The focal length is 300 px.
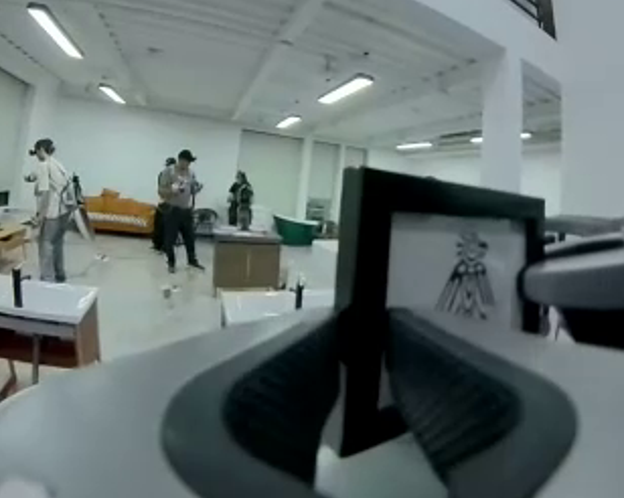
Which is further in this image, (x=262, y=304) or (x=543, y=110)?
(x=543, y=110)

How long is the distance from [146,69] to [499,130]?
4.788 meters

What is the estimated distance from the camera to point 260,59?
3.223 meters

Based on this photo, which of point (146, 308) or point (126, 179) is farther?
point (126, 179)

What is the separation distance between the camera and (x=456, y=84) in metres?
2.806

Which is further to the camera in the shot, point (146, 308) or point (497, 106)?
point (146, 308)

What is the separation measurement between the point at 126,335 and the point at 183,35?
303.4cm

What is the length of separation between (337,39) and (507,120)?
5.894ft

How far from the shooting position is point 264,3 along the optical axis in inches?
77.64

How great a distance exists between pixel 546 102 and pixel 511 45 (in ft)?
7.133

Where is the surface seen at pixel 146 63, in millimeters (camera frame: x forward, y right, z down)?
(3599, -2460, -2446)

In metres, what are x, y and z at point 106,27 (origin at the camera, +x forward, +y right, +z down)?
(2.481, -2.371, -2.198)

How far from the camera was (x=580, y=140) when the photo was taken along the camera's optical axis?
2.039 m

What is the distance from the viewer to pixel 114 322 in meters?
2.825

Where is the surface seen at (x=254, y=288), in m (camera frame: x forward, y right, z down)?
(3.949, -0.716, 0.501)

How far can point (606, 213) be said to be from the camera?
1.958m

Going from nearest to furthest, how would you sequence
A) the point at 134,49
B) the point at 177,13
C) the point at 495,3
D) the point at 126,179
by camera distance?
the point at 495,3, the point at 177,13, the point at 134,49, the point at 126,179

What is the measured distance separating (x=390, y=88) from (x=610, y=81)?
274.7 centimetres

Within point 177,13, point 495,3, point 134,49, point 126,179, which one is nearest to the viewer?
point 495,3

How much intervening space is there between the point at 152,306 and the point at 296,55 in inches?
126.19

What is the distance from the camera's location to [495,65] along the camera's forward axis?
183.4 centimetres

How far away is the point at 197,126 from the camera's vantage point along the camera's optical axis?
561.9cm

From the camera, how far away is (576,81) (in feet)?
6.296
